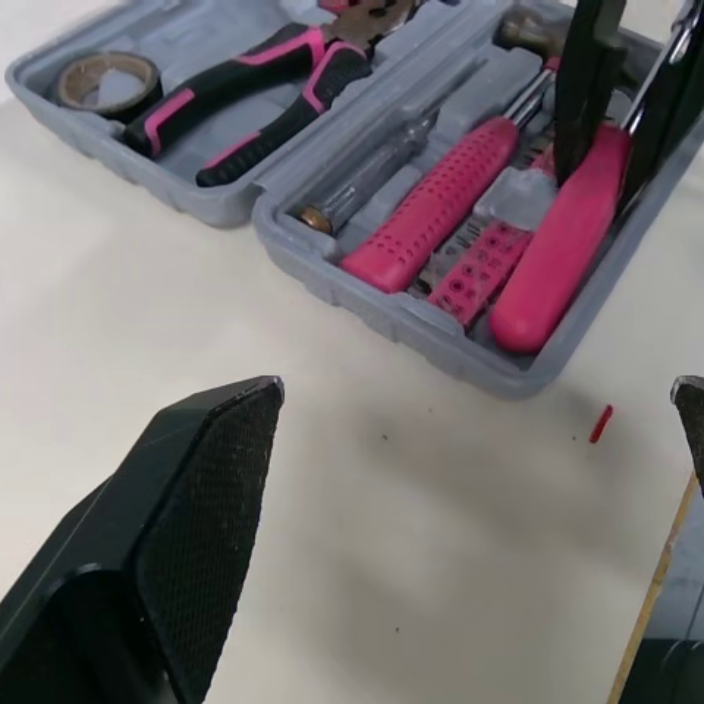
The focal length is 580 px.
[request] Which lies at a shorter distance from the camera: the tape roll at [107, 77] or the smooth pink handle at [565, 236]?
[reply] the smooth pink handle
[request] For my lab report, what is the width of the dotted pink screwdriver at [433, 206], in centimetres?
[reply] 2.1 cm
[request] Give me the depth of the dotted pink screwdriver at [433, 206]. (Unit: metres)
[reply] 0.210 m
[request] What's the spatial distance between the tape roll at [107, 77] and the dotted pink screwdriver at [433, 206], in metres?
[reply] 0.156 m
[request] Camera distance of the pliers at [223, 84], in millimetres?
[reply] 240 mm
